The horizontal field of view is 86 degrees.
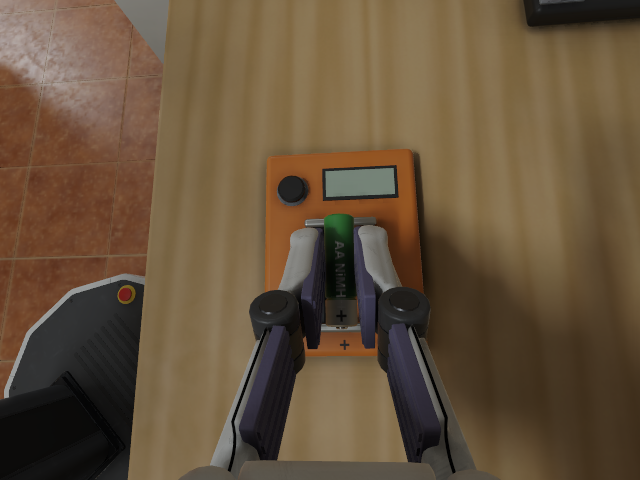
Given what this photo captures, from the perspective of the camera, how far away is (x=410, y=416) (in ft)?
0.258

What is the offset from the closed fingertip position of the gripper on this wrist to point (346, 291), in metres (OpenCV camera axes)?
(0.003, 0.009, 0.008)

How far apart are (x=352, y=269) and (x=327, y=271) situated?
0.011 m

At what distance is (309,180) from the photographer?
204 mm

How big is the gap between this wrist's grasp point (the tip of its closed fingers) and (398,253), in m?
0.067

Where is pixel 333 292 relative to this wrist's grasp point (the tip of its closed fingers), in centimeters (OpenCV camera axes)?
(-0.2, 1.0, 0.9)

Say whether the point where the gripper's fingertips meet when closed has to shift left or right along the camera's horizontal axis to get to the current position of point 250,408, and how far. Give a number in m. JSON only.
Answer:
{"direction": "left", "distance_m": 0.023}

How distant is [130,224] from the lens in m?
1.176

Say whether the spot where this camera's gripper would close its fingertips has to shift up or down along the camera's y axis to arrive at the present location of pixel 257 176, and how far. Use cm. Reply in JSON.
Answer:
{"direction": "up", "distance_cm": 5.4}

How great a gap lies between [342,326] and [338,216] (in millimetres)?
47

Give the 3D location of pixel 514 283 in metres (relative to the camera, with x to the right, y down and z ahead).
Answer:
(0.111, 0.025, 0.195)

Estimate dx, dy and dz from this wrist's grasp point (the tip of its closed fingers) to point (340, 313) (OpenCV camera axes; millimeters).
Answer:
(1, 18, 6)

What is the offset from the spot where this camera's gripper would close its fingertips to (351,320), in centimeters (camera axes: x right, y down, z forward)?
(0.5, 2.1, 0.7)

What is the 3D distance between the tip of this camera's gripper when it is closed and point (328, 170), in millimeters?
87

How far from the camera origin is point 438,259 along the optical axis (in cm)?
20.1

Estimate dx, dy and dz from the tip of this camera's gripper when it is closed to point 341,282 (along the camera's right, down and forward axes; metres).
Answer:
(0.001, 0.006, 0.009)

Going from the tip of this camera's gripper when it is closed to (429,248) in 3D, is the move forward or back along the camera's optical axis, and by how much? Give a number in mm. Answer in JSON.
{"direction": "forward", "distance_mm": 67}

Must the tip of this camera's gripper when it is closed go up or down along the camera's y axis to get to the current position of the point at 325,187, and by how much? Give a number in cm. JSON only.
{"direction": "up", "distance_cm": 4.4}

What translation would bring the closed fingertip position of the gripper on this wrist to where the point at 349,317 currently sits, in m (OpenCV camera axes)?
(0.005, 0.020, 0.007)
